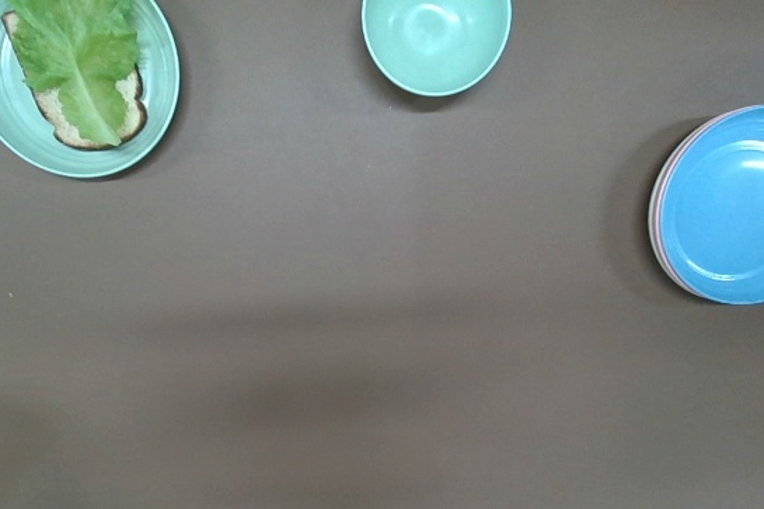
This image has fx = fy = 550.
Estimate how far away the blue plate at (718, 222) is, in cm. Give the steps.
Physical span ≈ 18.4 cm
Opposite edges: (719, 122), (719, 300)
Span in the image = 300 - 122 = 178 px
Depth = focal length × physical span / span in the image = 550 × 18.4 / 178 = 56.9 cm
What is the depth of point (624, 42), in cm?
53.8
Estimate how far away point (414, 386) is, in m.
0.62
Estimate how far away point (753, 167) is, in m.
0.56
